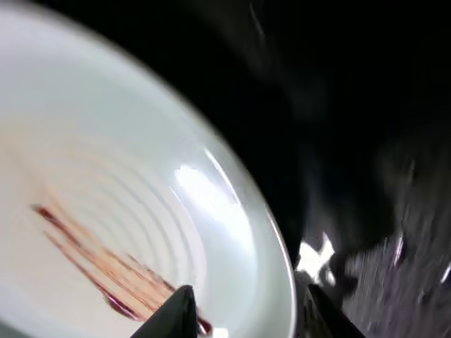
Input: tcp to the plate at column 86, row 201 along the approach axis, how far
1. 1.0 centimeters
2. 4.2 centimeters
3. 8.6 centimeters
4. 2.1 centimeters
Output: 2.
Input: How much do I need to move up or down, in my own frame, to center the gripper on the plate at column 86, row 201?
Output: 1.4 centimeters up
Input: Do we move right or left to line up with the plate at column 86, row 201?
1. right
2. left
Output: 2.
